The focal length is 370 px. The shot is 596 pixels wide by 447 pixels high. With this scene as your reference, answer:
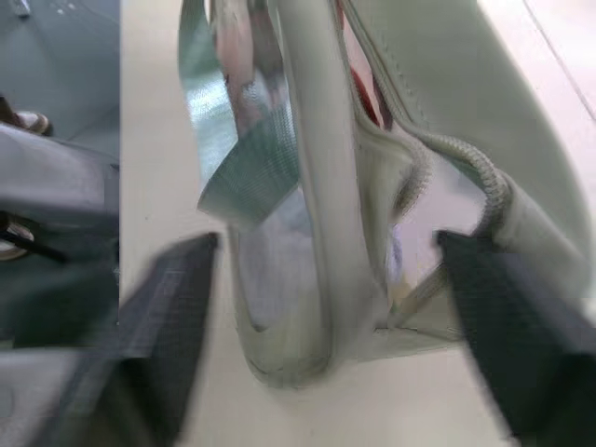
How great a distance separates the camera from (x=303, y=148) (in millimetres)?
83

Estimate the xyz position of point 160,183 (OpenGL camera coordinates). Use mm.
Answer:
(-86, 25, -237)

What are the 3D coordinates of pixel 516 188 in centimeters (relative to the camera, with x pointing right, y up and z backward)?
(5.3, 0.8, -8.7)

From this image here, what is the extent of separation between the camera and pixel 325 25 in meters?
0.088

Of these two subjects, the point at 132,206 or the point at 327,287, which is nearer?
the point at 327,287

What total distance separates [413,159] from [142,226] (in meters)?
0.176

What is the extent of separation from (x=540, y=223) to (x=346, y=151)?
4.9cm

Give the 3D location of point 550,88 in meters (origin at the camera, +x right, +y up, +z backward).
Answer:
(0.225, 0.118, -0.320)

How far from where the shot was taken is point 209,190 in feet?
0.392

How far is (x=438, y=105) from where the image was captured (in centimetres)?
11.8

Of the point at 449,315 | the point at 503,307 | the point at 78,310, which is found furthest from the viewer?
the point at 78,310

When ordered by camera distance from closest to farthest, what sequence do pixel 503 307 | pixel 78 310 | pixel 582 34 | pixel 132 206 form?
pixel 503 307
pixel 132 206
pixel 582 34
pixel 78 310

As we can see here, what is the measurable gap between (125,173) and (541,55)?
1.219ft

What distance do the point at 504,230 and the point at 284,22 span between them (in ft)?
0.233

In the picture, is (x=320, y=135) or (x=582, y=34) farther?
(x=582, y=34)

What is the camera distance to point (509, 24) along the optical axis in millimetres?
348

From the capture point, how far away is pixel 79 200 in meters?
0.424

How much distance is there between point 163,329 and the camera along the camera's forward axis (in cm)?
6.2

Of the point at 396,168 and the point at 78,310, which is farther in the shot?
the point at 78,310

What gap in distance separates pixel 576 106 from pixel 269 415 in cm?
34.9

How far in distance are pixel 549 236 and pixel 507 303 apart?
30 mm

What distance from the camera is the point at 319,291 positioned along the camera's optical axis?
0.083 metres

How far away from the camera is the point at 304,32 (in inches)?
3.41
